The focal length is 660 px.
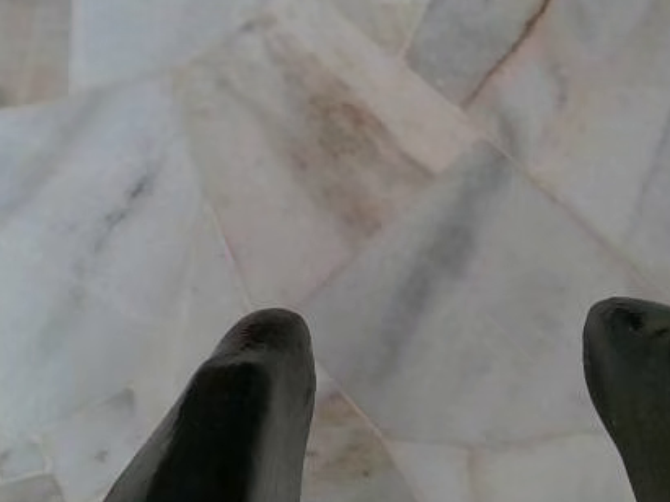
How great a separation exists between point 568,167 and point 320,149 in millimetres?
286

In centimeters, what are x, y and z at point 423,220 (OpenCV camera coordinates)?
(9.9, -3.2, 73.8)

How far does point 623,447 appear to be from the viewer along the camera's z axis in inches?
3.44

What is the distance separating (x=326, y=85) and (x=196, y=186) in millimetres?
200

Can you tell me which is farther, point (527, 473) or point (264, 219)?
point (264, 219)

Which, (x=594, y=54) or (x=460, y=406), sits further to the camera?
(x=594, y=54)

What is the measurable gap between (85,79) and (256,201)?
30.2 cm

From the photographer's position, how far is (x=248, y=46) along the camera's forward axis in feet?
2.814

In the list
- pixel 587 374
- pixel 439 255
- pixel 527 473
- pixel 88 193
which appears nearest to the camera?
pixel 587 374

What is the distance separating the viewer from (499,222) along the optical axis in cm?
72.4

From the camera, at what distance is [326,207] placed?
0.763 meters

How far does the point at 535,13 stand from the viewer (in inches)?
31.86

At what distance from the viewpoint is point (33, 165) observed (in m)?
0.858

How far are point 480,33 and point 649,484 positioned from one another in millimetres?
799

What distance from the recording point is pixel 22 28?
0.929 meters

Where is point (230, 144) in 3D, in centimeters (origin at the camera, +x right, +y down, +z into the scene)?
(-12.5, -12.7, 81.4)

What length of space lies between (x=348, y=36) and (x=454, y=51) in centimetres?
13.4

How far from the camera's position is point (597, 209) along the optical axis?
71.3 centimetres

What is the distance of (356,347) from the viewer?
702mm

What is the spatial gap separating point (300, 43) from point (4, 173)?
40.6 centimetres

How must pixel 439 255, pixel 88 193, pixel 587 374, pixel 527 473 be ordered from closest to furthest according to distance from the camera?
pixel 587 374
pixel 527 473
pixel 439 255
pixel 88 193

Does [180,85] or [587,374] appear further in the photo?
[180,85]

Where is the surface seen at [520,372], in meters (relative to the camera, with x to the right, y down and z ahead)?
(0.192, 0.126, 0.665)
